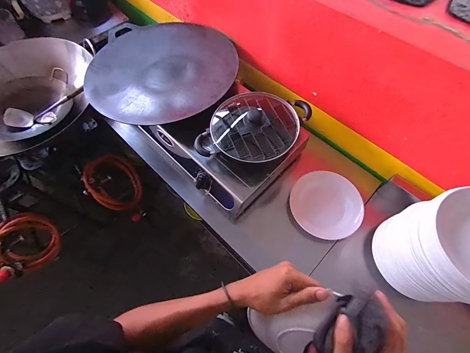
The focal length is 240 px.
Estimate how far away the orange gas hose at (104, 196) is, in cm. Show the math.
Endpoints: (82, 181), (140, 181)
Actual size ≈ 28.5 cm
Size in pixels = 140 - 82 = 58 px
Distance from the camera = focal length * actual size / size in pixels = 240 * 28.5 / 58 = 117.9 cm
